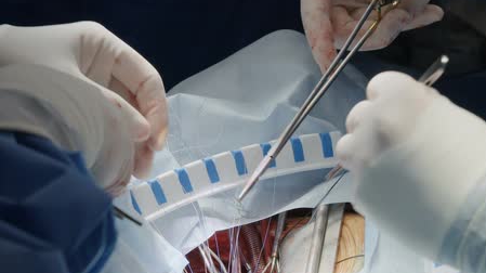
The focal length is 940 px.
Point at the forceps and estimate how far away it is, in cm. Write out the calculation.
Pixel: (422, 79)
Opposite edges: (327, 180), (448, 57)
Span in the image = sqrt((448 - 327)**2 + (180 - 57)**2) = 173 px
Real span ~ 14.1 cm
Distance = focal length * real span / span in the image = 940 * 14.1 / 173 = 76.6 cm
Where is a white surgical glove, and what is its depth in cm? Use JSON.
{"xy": [454, 187], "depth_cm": 68.0}
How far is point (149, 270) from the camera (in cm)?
83.1
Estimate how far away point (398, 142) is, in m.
0.69
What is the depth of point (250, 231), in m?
0.95
